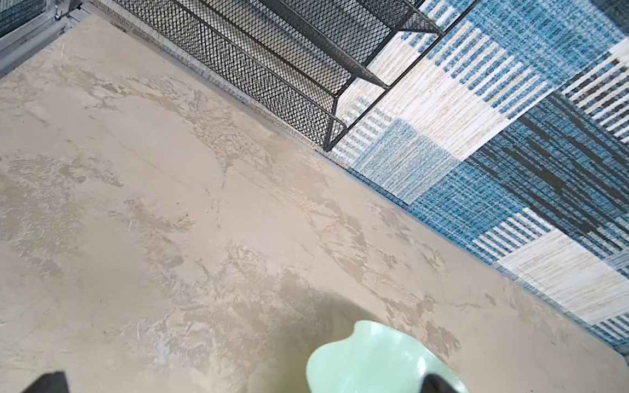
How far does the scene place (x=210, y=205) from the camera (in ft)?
1.335

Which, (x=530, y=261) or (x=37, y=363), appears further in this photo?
(x=530, y=261)

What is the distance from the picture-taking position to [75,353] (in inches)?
9.79

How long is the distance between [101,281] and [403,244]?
44.7 cm

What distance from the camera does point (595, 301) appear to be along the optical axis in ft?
2.690

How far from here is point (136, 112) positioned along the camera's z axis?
0.414 metres

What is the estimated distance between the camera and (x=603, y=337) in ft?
2.920

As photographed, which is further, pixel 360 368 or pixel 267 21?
pixel 267 21

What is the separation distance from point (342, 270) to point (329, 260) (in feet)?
0.066

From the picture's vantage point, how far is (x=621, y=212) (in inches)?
27.16

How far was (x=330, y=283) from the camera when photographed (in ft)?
1.512

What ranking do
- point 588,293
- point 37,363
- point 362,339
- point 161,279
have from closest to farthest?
point 37,363, point 161,279, point 362,339, point 588,293

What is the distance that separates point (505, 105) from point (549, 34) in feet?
0.313

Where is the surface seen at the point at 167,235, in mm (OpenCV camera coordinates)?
(-150, 36, 352)

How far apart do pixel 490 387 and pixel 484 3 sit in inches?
18.06

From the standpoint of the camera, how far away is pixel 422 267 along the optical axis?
602 millimetres

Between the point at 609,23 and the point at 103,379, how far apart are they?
2.124ft

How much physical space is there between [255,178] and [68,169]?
0.226 metres

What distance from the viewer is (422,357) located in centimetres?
40.1

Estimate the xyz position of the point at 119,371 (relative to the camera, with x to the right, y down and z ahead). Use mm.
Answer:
(-150, 126, 262)

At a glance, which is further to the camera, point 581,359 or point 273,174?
point 581,359

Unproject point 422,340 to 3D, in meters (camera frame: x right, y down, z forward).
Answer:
(0.129, 0.170, 0.508)

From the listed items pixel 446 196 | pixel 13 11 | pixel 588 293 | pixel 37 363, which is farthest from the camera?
pixel 588 293
